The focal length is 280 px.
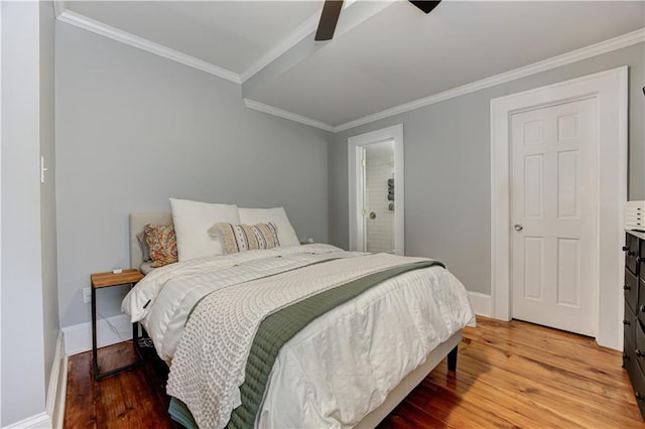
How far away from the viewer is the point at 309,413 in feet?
2.67

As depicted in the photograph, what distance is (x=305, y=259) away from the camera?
190 centimetres

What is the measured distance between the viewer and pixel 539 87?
8.04 feet

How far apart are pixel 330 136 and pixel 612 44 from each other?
2977 mm

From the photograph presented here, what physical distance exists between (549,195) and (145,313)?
10.7 feet

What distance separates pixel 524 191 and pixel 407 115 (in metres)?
1.51

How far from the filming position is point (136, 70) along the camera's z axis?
7.84 ft

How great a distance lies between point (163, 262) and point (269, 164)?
172cm

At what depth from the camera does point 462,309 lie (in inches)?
68.6

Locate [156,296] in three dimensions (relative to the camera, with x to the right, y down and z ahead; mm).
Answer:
(-926, 459, 1548)

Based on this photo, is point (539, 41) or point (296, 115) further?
point (296, 115)

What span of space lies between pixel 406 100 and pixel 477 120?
2.61 feet

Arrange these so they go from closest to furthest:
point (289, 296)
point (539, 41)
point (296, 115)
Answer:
1. point (289, 296)
2. point (539, 41)
3. point (296, 115)

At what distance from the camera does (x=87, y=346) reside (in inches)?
84.7

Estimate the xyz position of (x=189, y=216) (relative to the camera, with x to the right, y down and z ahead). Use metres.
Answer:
(-1.07, 0.01, 2.25)

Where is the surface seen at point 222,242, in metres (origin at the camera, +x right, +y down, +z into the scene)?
(-0.82, 0.23, 2.27)

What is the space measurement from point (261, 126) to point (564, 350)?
354 cm

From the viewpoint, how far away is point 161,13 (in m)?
2.05

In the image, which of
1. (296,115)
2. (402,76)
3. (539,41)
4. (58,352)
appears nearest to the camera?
(58,352)

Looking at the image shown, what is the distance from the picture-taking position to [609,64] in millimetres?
2137

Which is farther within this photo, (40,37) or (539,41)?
(539,41)

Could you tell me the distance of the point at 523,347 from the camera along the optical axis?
215 cm
